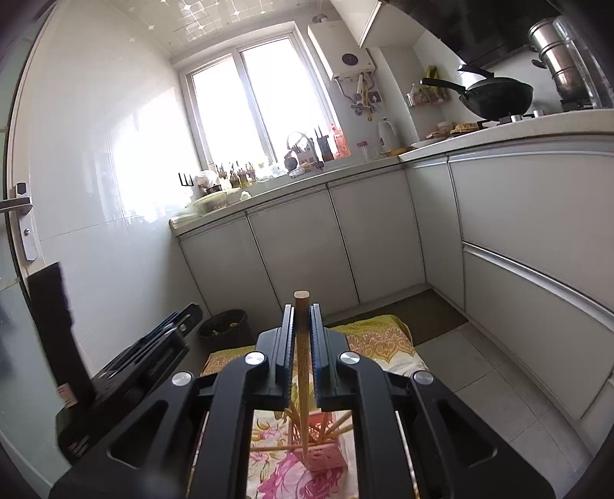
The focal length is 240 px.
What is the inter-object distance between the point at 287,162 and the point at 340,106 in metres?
0.57

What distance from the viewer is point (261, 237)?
1.12 meters

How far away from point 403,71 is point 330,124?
685mm

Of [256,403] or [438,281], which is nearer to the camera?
[256,403]

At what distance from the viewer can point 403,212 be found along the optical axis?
109.8cm

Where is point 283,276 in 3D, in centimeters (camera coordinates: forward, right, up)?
(117.3, -9.6, -11.1)

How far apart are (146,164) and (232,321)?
0.93m

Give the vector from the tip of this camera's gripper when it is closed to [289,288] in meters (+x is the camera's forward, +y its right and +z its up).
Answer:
(1.060, -0.069, -0.136)

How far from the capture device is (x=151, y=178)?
0.97 metres

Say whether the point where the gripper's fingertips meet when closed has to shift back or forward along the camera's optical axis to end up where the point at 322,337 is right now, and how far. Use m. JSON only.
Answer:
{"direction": "back", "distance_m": 0.039}

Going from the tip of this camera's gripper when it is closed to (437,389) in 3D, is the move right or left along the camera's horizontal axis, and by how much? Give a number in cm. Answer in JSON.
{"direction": "right", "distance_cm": 4.2}

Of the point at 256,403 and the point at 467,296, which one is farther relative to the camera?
the point at 467,296

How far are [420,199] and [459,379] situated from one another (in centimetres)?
79.6

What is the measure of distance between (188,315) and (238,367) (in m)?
0.14

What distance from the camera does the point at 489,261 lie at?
60.0 centimetres

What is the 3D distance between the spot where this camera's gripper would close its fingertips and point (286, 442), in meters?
0.41

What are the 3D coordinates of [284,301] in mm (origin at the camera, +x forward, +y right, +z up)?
(1207, -96, -246)

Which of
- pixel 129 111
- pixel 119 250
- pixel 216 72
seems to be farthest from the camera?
pixel 216 72

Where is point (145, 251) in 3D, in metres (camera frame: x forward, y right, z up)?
(0.832, -0.657, 0.011)

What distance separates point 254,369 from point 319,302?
1168mm

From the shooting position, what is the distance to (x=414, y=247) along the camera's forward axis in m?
1.15

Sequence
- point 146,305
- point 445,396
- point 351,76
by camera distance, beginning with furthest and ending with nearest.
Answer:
point 351,76 > point 146,305 > point 445,396

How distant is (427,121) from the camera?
116.2 cm

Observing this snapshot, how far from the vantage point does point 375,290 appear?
3.967 ft

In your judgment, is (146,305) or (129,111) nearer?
(146,305)

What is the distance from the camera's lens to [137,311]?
68.8 cm

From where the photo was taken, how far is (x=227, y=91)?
1.53 m
